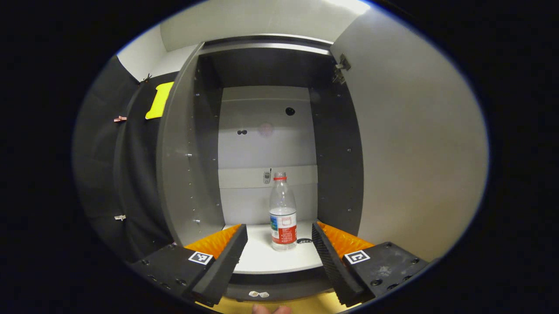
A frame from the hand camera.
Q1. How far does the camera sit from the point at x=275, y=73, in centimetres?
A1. 40.1

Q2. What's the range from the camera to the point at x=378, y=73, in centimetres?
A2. 14.9

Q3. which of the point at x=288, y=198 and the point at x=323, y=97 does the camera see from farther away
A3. point at x=323, y=97

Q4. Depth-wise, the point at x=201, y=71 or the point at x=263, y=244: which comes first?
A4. point at x=201, y=71

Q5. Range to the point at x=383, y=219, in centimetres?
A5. 16.8

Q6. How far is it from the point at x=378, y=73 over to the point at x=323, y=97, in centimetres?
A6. 26.0

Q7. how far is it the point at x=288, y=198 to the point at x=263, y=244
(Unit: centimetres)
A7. 18.3

